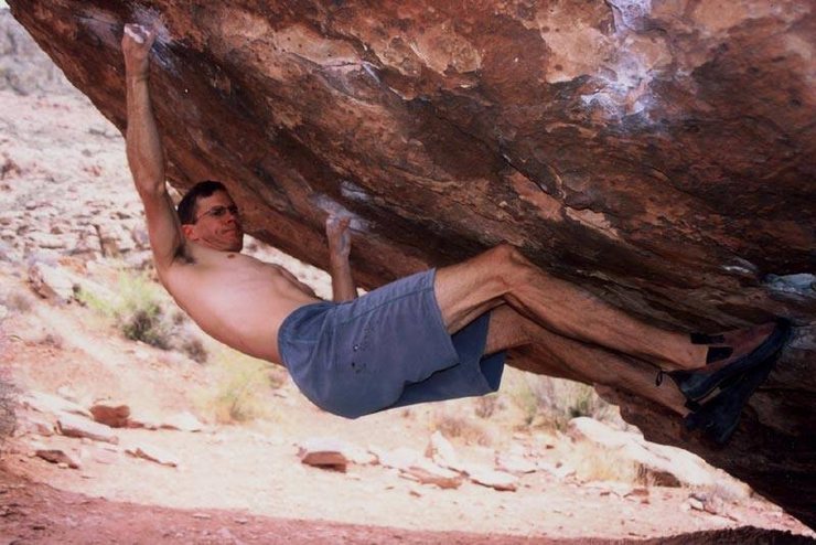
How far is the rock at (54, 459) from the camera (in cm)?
594.9
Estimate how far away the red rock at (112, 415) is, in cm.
768.4
